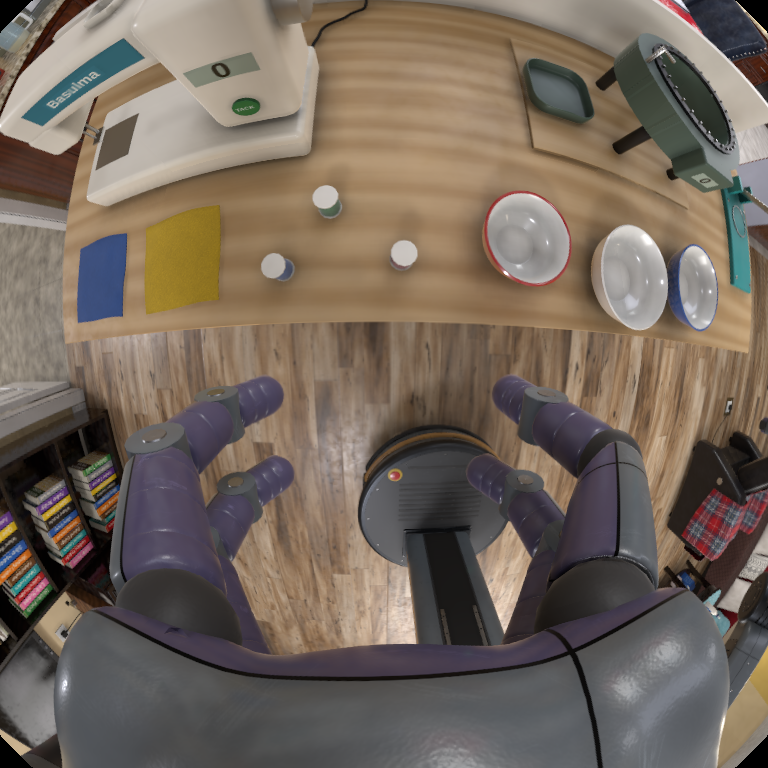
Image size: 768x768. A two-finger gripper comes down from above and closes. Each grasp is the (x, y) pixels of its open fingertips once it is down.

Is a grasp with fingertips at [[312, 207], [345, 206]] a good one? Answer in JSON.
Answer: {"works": true}

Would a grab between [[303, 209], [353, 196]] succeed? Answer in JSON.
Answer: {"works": true}

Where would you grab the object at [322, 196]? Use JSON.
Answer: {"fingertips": [[310, 214], [347, 197]]}

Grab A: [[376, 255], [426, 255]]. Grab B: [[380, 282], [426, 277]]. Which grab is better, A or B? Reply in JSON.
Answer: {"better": "A", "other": "slips"}

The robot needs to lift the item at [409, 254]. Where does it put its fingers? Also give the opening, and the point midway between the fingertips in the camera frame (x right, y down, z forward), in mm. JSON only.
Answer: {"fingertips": [[382, 249], [420, 266]], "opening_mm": 50, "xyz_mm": [21, -152, 356]}

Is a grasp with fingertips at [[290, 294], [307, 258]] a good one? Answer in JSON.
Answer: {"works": false, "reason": "slips"}

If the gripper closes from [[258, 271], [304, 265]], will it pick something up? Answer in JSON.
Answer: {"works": true}

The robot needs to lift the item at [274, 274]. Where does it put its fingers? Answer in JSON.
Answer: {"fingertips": [[272, 287], [289, 250]]}

